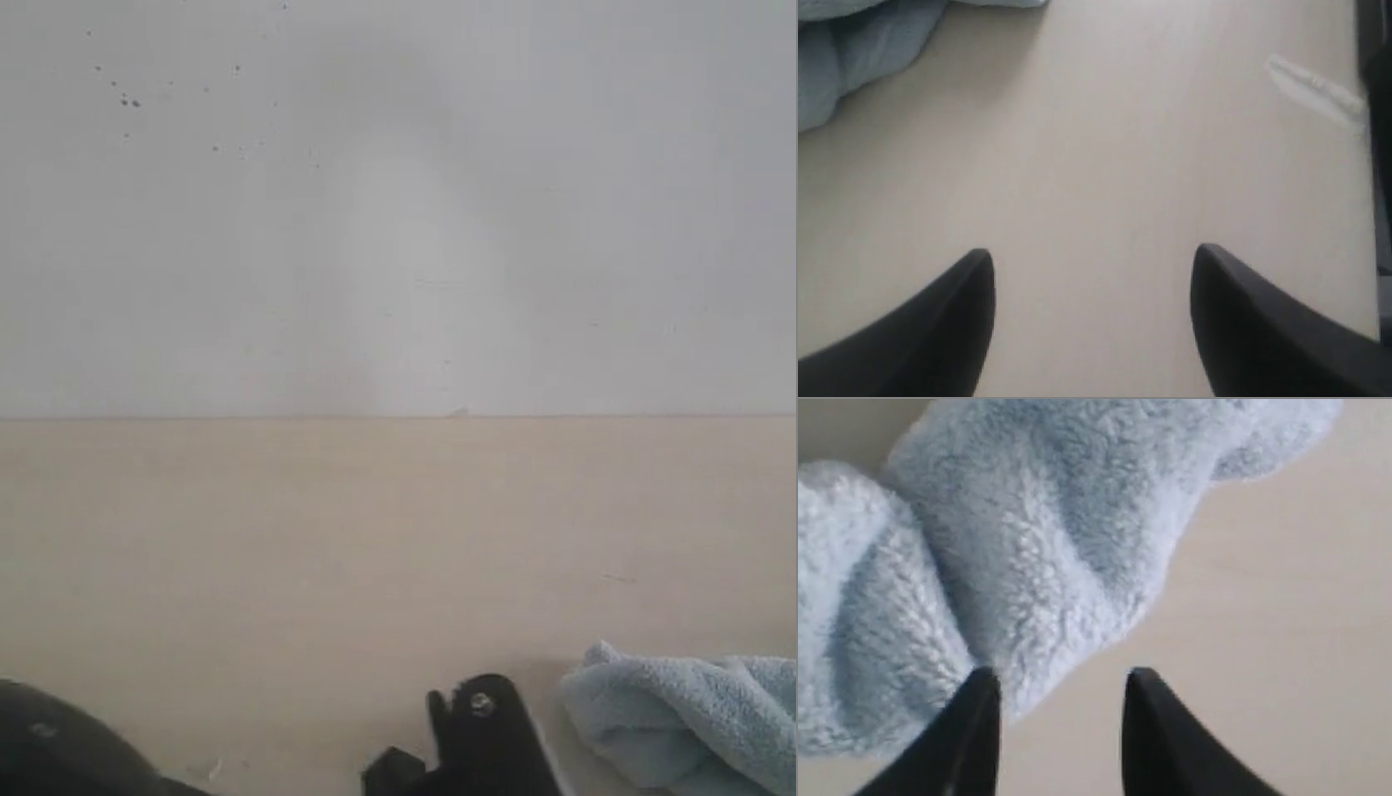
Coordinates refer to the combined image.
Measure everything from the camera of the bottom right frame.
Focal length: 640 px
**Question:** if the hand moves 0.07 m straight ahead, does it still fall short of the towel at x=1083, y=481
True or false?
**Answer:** false

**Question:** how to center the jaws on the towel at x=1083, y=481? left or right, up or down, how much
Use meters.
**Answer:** 0.005 to the right; 0.031 up

